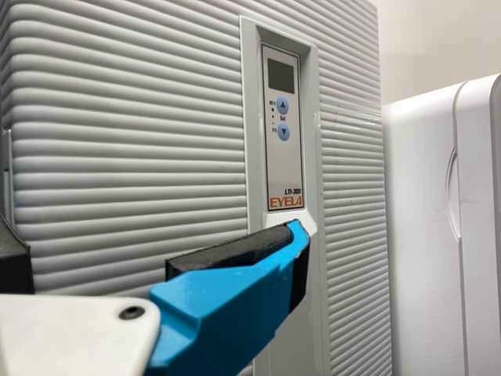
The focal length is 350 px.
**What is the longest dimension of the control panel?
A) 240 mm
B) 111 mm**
B)

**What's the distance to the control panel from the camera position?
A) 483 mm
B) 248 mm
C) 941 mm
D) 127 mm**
B)

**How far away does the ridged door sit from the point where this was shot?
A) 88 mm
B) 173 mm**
B)

